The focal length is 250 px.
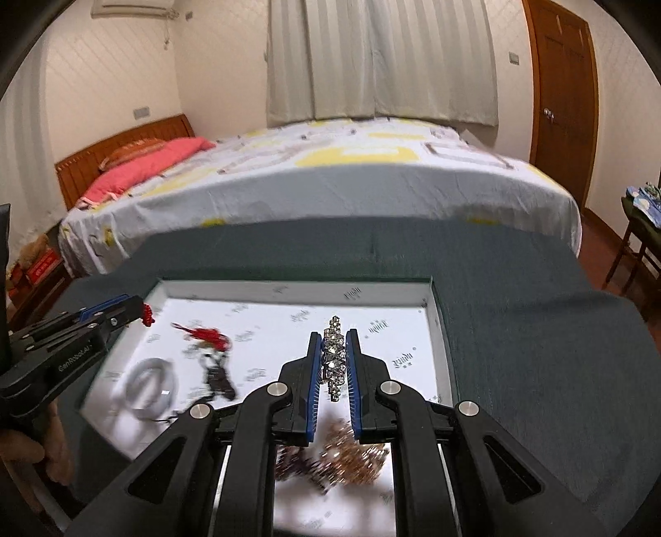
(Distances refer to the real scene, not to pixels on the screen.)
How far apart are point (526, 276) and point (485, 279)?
0.067m

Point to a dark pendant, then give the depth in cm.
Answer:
(219,378), 18.7 cm

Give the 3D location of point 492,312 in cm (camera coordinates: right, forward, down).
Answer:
(16.2, 22.3, 3.7)

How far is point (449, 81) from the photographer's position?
1.171m

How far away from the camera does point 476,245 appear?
342 millimetres

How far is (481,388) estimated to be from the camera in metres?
0.164

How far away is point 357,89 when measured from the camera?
4.410ft

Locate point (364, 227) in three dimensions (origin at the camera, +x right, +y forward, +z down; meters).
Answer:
(0.051, 0.416, -0.082)

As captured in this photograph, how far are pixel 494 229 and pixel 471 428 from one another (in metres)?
0.435

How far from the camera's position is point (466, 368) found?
18.2cm

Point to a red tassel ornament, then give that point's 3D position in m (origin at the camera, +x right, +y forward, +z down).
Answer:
(209, 335), at (-0.123, 0.223, 0.057)

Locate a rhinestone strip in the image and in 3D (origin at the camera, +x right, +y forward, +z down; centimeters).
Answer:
(335, 355), at (0.0, 12.1, 3.9)

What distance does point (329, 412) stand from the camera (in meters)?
0.168

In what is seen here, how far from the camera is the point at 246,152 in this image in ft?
2.778

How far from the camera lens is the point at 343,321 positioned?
0.781 feet

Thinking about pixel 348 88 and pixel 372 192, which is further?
pixel 348 88

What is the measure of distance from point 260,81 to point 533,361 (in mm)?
2163

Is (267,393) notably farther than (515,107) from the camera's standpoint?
No

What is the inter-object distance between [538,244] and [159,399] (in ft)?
1.872
